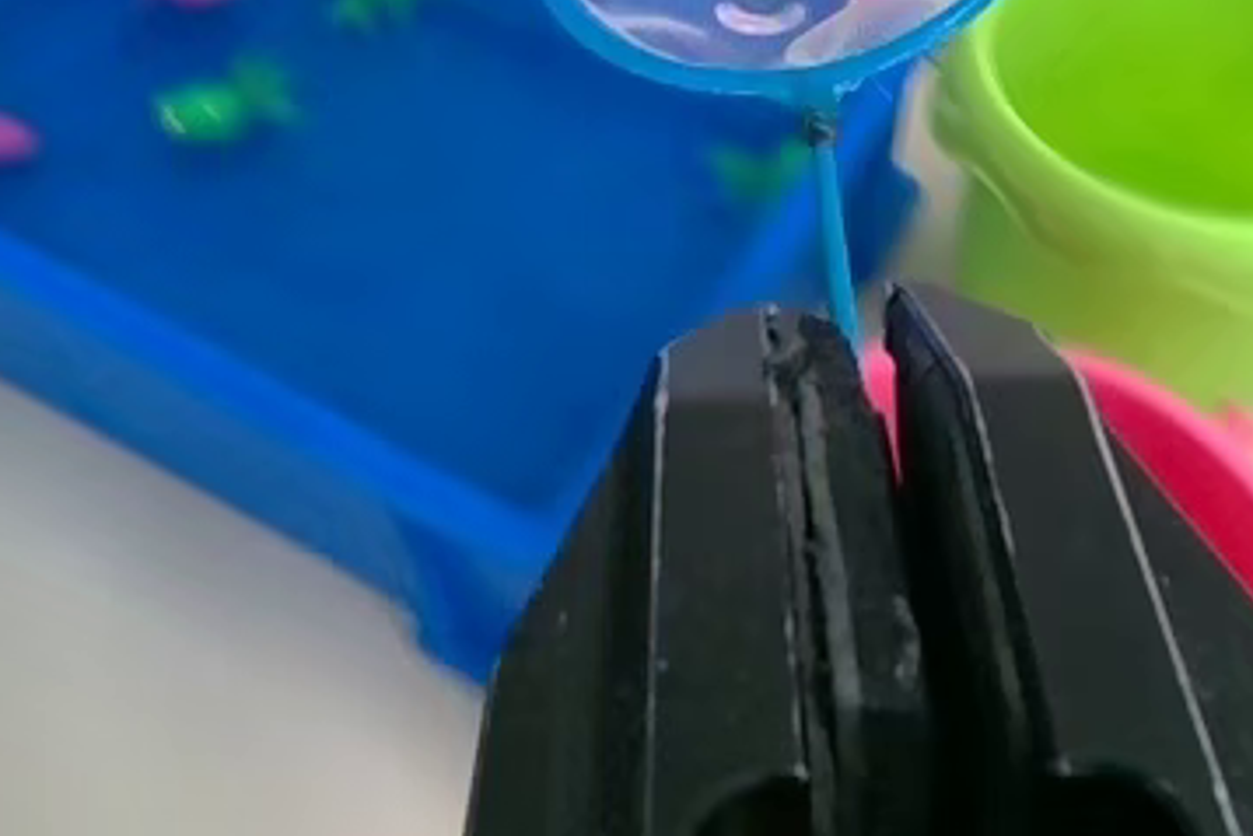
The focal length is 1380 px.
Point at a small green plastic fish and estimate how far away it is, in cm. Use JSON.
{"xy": [208, 113], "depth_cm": 36.1}
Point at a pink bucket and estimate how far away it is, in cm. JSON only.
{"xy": [1195, 456], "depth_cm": 24.9}
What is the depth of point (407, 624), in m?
0.28
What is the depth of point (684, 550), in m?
0.06
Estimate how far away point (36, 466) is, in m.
0.31
